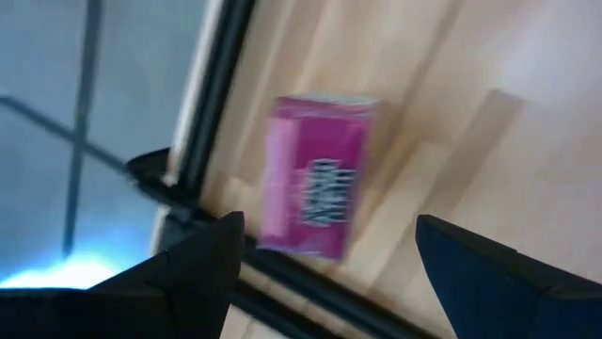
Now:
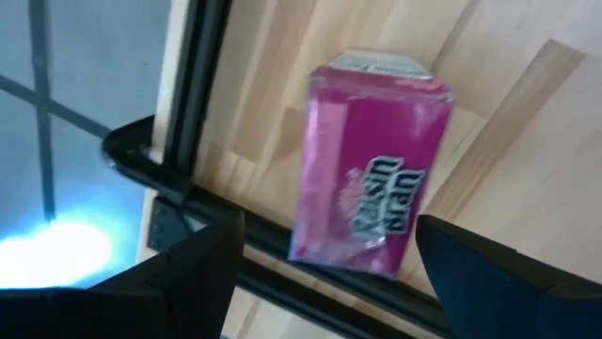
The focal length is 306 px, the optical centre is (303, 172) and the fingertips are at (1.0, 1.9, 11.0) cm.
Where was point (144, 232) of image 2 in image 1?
[152, 249]
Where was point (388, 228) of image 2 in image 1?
[331, 217]
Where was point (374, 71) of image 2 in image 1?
[323, 99]
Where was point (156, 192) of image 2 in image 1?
[167, 210]
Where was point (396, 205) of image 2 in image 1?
[336, 198]
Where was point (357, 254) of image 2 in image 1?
[309, 240]
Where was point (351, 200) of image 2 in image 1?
[301, 193]
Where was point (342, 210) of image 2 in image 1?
[295, 202]
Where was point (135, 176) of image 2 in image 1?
[151, 192]
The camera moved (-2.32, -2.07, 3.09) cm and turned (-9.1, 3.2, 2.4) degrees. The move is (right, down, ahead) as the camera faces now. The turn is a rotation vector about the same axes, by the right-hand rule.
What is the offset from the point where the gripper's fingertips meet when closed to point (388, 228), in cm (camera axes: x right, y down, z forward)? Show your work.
In image 1: (331, 217)
Lens distortion: small
With the camera's turn undone = (331, 217) rotated by (9.1, -3.2, -2.4) degrees = (314, 167)
Disparity in x = 314 - 388 = -74 px
Pixels from centre = 314 - 303 = 11 px
Depth = (focal length * move right - pixels from centre * move ahead) / disparity = (306 * (-2.32) - 11 * 3.09) / (-74) = (-709.92 - 33.99) / (-74) = -743.91 / (-74) = 10.1 cm
Right of the camera = (x - centre x) * depth / focal length = (388 - 303) * 10.1 / 306 = 2.8 cm
Down from the camera = (y - centre y) * depth / focal length = (228 - 172) * 10.1 / 306 = 1.8 cm
Offset = (right, down, depth) - fingertips = (2.8, 1.8, 10.1) - (1.0, 1.9, 11.0) = (1.8, -0.1, -0.9) cm
Between the fingers? yes
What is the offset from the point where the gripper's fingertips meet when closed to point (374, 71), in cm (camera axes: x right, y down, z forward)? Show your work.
In image 1: (323, 99)
Lens distortion: small
With the camera's turn undone = (323, 99) rotated by (9.1, -3.2, -2.4) degrees = (302, 45)
Disparity in x = 302 - 374 = -72 px
Pixels from centre = 302 - 303 = -1 px
Depth = (focal length * move right - pixels from centre * move ahead) / disparity = (306 * (-2.32) - (-1) * 3.09) / (-72) = (-709.92 - (-3.09)) / (-72) = -706.83 / (-72) = 9.8 cm
Right of the camera = (x - centre x) * depth / focal length = (374 - 303) * 9.8 / 306 = 2.3 cm
Down from the camera = (y - centre y) * depth / focal length = (71 - 172) * 9.8 / 306 = -3.2 cm
Offset = (right, down, depth) - fingertips = (2.3, -3.2, 9.8) - (1.0, 1.9, 11.0) = (1.3, -5.1, -1.2) cm
Between the fingers? no
